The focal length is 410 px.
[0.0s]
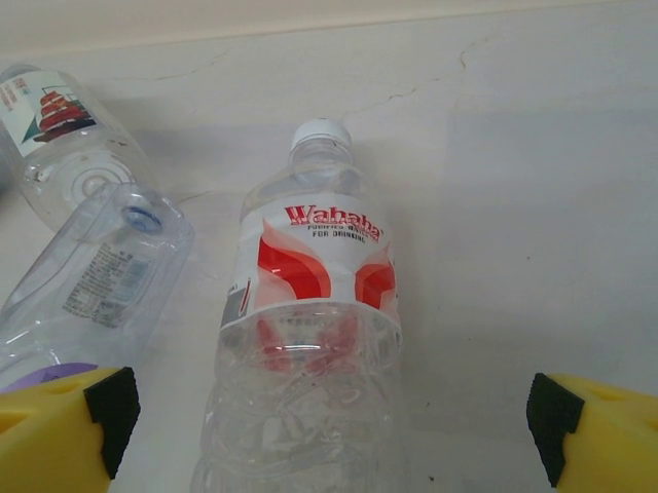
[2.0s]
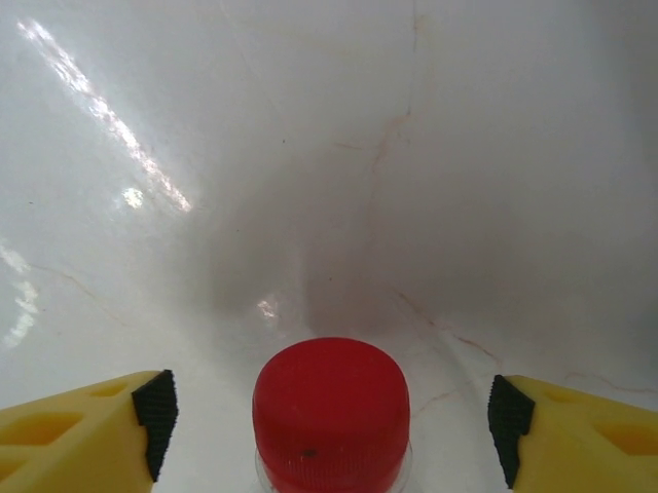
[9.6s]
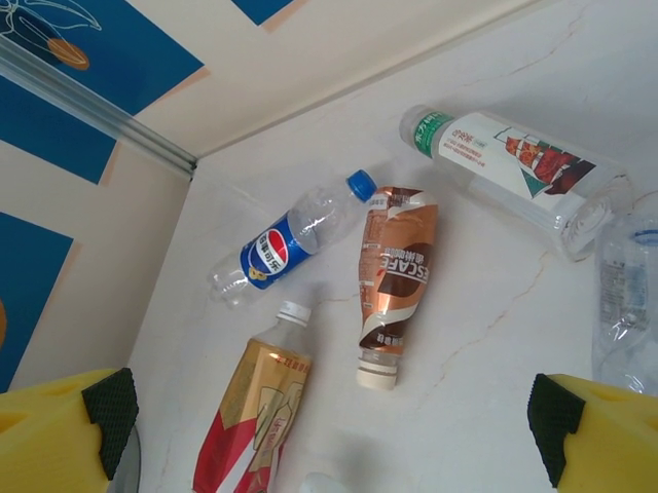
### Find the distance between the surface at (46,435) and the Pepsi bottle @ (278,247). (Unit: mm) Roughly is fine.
363 millimeters

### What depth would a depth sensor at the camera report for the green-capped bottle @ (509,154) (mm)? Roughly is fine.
272 millimeters

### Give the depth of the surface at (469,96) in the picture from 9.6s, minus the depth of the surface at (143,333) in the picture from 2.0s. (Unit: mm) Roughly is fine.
288 millimeters

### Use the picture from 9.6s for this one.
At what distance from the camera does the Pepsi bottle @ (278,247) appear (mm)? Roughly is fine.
428 millimeters

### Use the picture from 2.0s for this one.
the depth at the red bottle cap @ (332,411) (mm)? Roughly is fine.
86 millimeters

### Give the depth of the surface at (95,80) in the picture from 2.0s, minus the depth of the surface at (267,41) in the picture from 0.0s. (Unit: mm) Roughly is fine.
-285 millimeters

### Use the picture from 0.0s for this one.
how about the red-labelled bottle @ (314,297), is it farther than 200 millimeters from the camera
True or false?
false

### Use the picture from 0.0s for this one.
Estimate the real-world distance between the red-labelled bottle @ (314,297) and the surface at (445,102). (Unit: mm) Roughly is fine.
211 millimeters

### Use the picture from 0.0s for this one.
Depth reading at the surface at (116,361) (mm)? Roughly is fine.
184 millimeters

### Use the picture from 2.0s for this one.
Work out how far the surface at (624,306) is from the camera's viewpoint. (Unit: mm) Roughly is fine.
103 millimeters

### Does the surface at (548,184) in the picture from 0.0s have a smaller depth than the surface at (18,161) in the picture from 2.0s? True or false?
false

